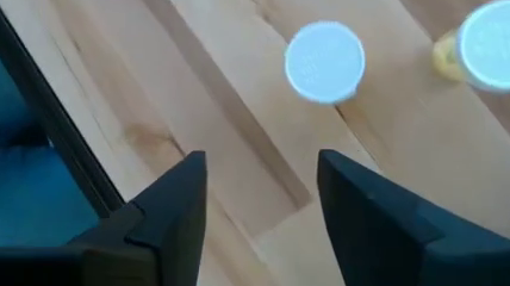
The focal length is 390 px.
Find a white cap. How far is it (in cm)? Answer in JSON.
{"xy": [325, 50], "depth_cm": 12.7}
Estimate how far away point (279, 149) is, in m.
0.200
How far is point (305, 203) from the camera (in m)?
0.197
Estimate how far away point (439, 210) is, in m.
0.070
